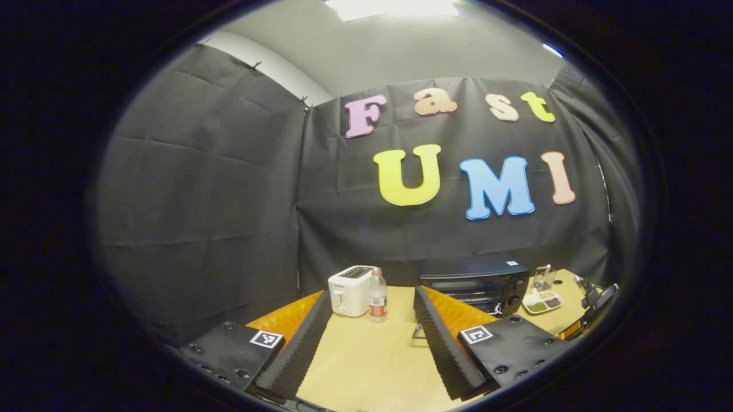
**Question:** dist the oven at (472, 285) to the point at (260, 311) (meters)?
**Answer:** 1.025 m

**Question:** Depth reading at the point at (257, 94) (meters)?
**Answer:** 0.790 m

**Question:** Estimate the camera's range to the point at (467, 197). I need it in meters.
**Answer:** 0.773 m

**Question:** What's the z-distance of the oven at (472, 285) from the camera (meters)?
**Answer:** 0.580 m

**Question:** How far into the scene is the point at (459, 186), counting from the camera (meters)?
**Answer:** 0.794 m

